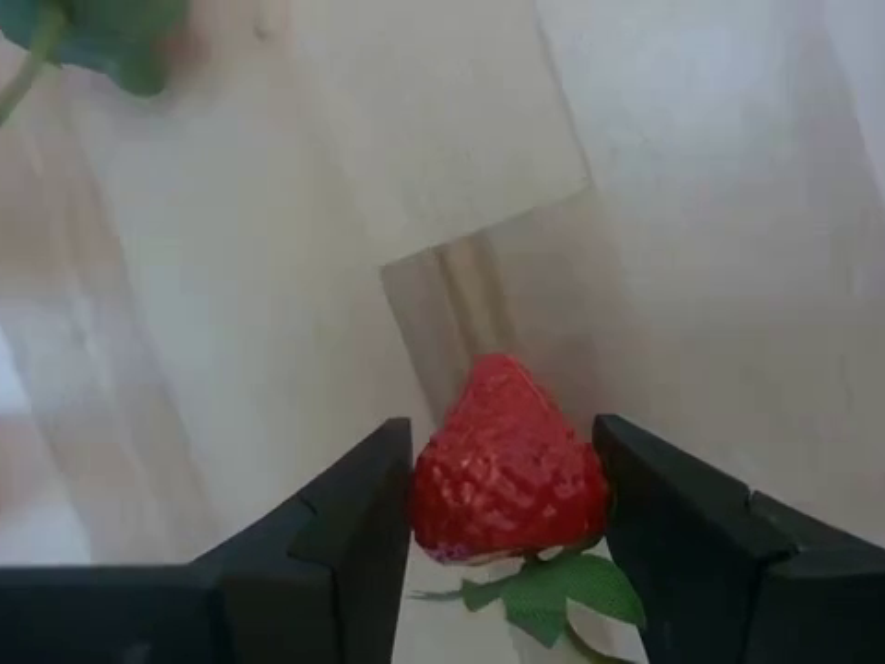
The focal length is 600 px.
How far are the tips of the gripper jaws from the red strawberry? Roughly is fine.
Close to 2 centimeters.
